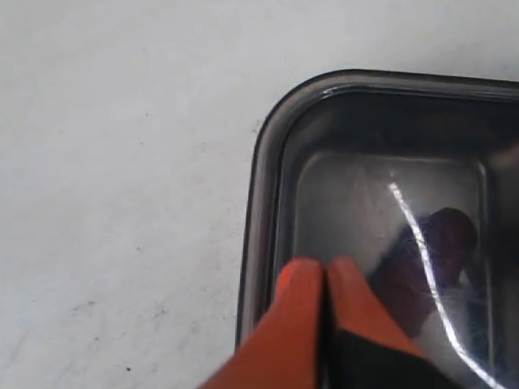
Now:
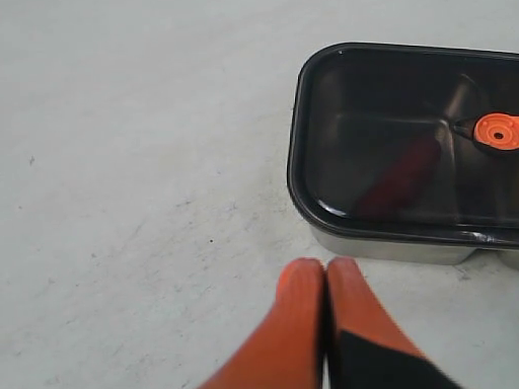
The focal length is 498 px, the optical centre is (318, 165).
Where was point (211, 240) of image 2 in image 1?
[128, 368]
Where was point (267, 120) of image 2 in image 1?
[214, 151]
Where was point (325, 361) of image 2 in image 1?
on the gripper
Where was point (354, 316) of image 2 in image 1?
on the gripper
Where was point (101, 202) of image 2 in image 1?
out of view
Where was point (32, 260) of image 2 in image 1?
out of view
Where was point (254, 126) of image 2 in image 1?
[194, 163]
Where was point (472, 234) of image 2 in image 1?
out of view
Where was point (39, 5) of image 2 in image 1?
out of view
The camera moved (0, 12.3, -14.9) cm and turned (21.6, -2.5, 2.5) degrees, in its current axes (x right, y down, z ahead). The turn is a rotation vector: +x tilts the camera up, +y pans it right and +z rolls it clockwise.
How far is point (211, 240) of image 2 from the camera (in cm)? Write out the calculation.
In image 1: (128, 368)
Lens distortion: small
Without the rotation = (128, 368) rotated by (-21.6, 2.5, -2.5) degrees = (119, 646)
Shift in y = 646 - 240 = 406 px
Pixels from centre = 646 - 165 = 481 px
Depth = (focal length * move down - pixels from centre * move ahead) / shift = (498 * 12.3 - 481 * (-14.9)) / 406 = (6125.4 - (-7166.9)) / 406 = 13292.3 / 406 = 32.7 cm
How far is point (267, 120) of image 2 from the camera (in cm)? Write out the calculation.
In image 1: (214, 151)
Lens distortion: small
Without the rotation = (214, 151) rotated by (-21.6, 2.5, -2.5) degrees = (234, 350)
Shift in y = 350 - 120 = 230 px
Pixels from centre = 350 - 165 = 185 px
Depth = (focal length * move down - pixels from centre * move ahead) / shift = (498 * 12.3 - 185 * (-14.9)) / 230 = (6125.4 - (-2756.5)) / 230 = 8881.9 / 230 = 38.6 cm
